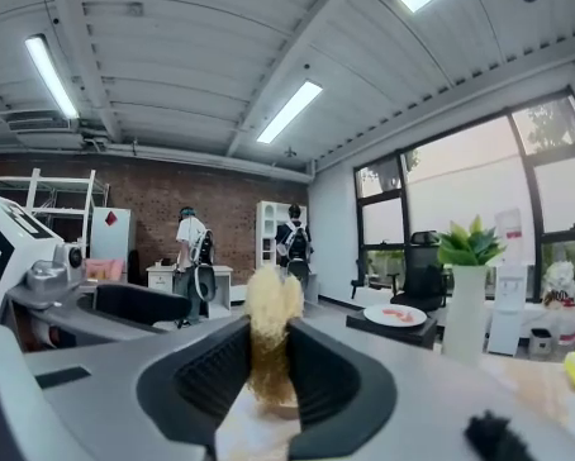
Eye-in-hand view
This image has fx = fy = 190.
The scene depth at the spot at pixel (365, 277) is 334 centimeters.
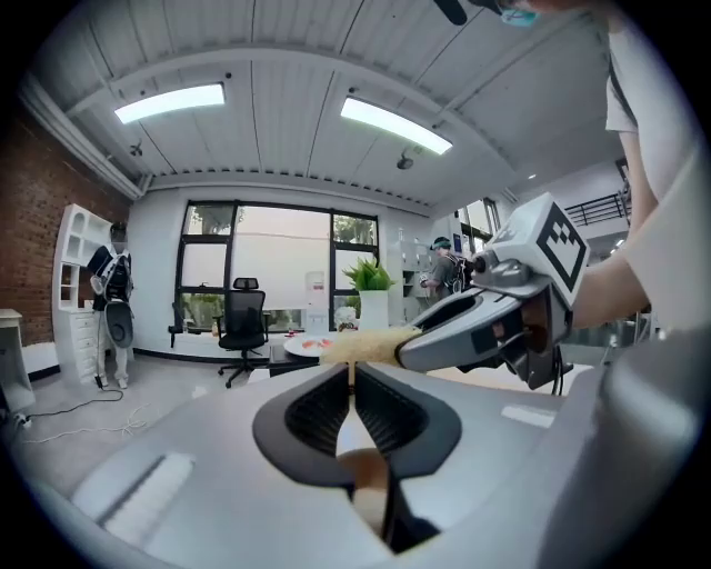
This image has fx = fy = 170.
The scene depth at the spot at pixel (467, 333) is 9 centimeters.
